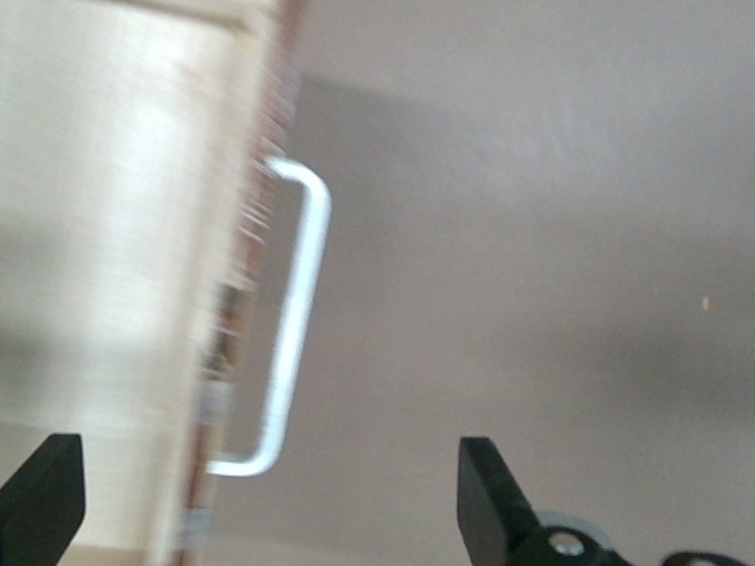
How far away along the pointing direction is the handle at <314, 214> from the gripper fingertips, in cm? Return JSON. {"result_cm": 32.4}
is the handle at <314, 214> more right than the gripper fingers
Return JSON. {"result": true}
